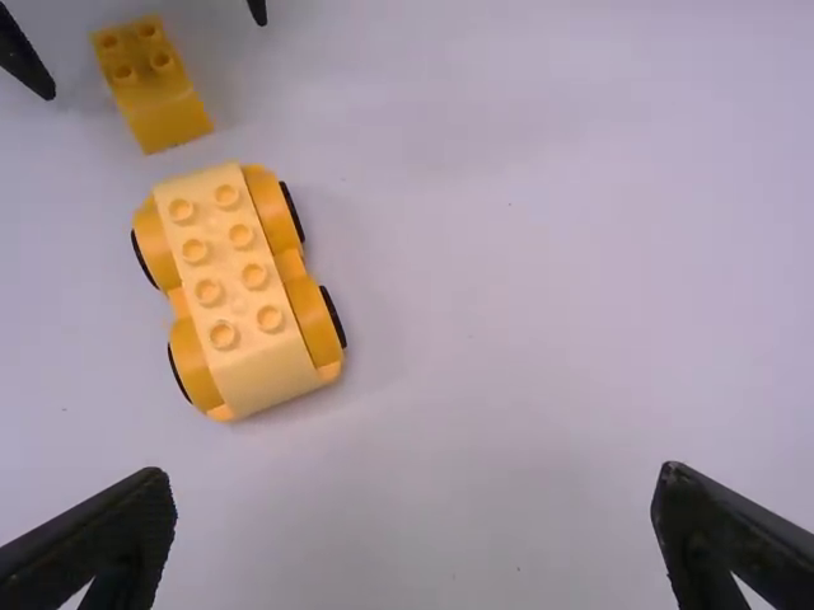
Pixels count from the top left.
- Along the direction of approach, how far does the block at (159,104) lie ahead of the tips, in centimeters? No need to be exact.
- 15 centimeters
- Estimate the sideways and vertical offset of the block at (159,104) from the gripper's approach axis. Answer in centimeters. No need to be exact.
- 11 centimeters left, then 6 centimeters up
